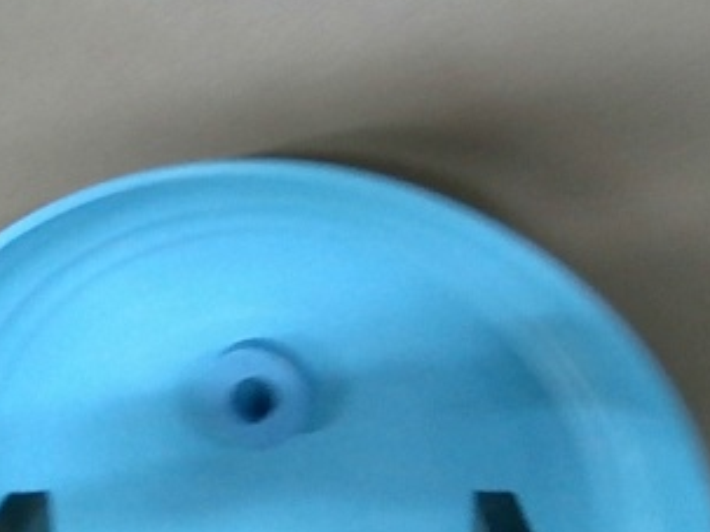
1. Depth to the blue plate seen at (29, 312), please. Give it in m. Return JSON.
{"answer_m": 0.207}
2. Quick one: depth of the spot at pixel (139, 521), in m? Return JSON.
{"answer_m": 0.225}
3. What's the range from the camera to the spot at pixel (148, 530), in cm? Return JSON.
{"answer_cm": 22.5}
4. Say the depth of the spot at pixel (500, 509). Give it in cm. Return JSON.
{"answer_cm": 15.0}
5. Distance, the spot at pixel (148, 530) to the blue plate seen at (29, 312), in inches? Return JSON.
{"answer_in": 2.4}
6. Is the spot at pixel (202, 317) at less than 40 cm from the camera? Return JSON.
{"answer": true}
